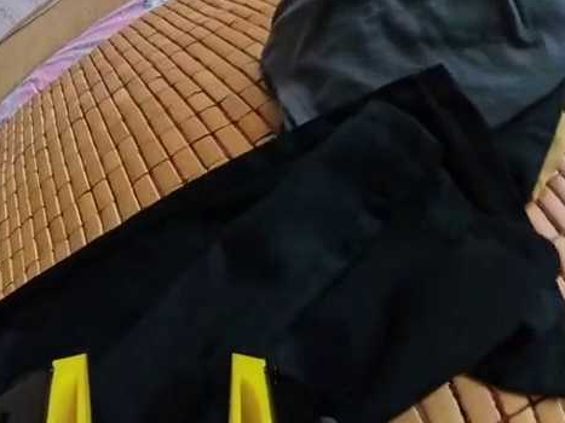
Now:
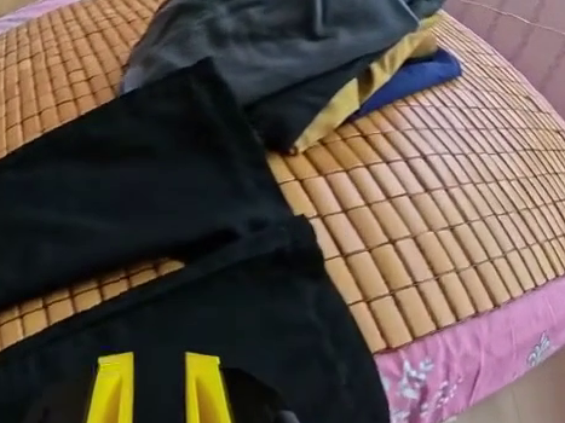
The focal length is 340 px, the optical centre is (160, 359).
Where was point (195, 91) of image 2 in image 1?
[406, 122]
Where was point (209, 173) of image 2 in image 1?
[453, 245]
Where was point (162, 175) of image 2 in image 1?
[392, 250]
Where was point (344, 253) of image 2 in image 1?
out of view
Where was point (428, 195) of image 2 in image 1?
out of view
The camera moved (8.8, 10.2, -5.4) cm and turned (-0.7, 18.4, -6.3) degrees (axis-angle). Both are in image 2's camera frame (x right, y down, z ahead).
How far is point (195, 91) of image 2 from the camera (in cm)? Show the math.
In image 1: (406, 122)
Lens distortion: too large to triangulate
Estimated depth ~ 25.3 cm
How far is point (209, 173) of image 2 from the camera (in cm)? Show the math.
In image 1: (453, 245)
Lens distortion: too large to triangulate
Estimated depth ~ 26.3 cm
